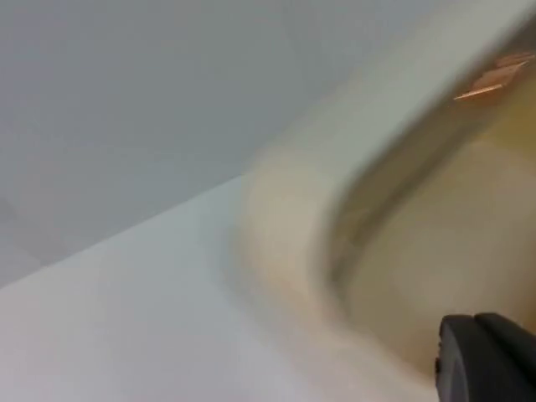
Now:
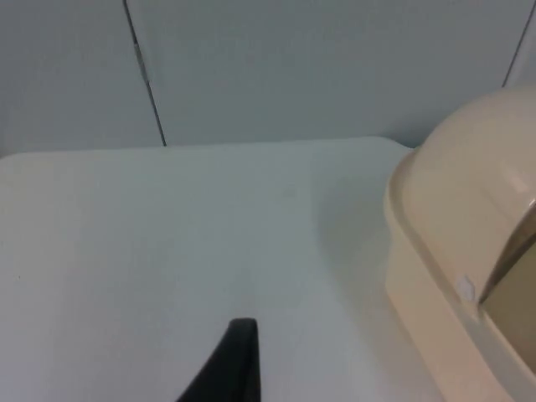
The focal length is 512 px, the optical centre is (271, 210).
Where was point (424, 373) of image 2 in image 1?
[333, 388]
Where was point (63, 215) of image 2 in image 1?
out of view
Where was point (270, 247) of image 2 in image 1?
[165, 325]
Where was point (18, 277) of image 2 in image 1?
out of view
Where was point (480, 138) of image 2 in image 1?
[251, 193]
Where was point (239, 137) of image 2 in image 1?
[107, 227]
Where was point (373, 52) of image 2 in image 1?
[183, 110]
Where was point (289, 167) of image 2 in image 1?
[162, 236]
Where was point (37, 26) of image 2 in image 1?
out of view
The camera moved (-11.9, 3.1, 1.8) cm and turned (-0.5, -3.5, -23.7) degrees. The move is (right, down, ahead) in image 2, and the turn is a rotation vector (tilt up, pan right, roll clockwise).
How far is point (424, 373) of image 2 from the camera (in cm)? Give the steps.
Match in image 1: (333, 388)
Lens distortion: small
With the camera's turn undone = (333, 388) rotated by (0.5, 3.5, 23.7) degrees = (288, 400)
Parallax in x = 288 - 424 = -136 px
Pixels from centre = 288 - 271 = 17 px
Depth = (focal length * move right - pixels from centre * move ahead) / parallax = (512 * (-11.9) - 17 * 1.8) / (-136) = (-6092.8 - 30.6) / (-136) = -6123.4 / (-136) = 45.0 cm
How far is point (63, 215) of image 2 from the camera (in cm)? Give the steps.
Match in image 1: out of view, so can't triangulate
Estimated depth: about 58.3 cm
